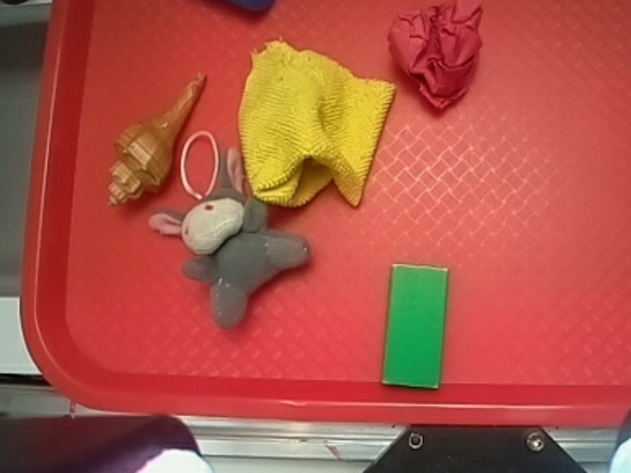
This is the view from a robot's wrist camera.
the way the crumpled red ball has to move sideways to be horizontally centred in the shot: left.
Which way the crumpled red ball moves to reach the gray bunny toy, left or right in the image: left.
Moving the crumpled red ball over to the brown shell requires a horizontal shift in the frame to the left.
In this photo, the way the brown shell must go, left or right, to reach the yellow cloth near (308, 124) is right.
